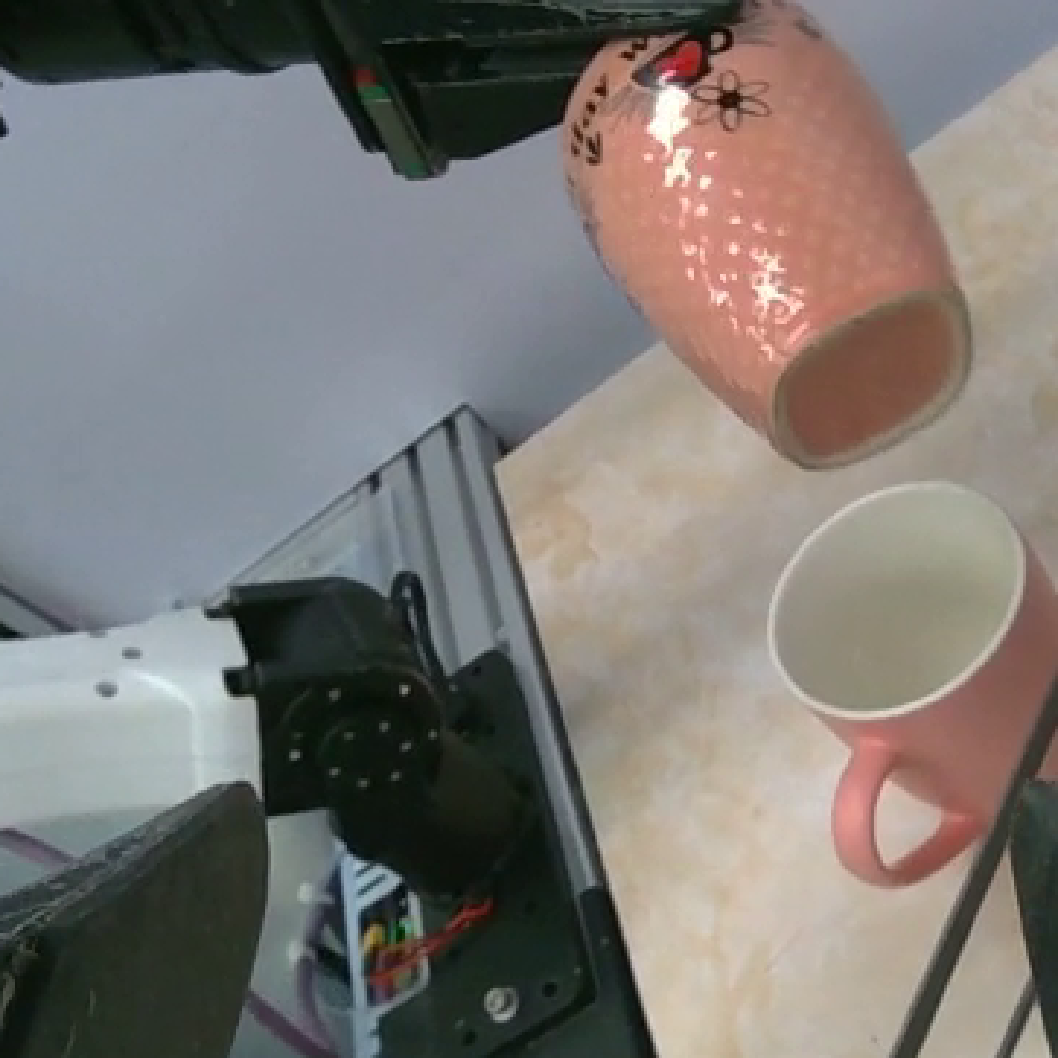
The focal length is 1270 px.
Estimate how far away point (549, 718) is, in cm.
58.0
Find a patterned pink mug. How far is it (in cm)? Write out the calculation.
Location: (747, 190)
Opposite edges: (676, 37), (865, 457)
Span in the image = √((865 - 676)² + (457 - 37)²) = 461 px
Actual span ≈ 9.2 cm
Depth = focal length · actual span / span in the image = 1270 · 9.2 / 461 = 25.3 cm
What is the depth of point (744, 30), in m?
0.251
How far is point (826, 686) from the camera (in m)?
0.389
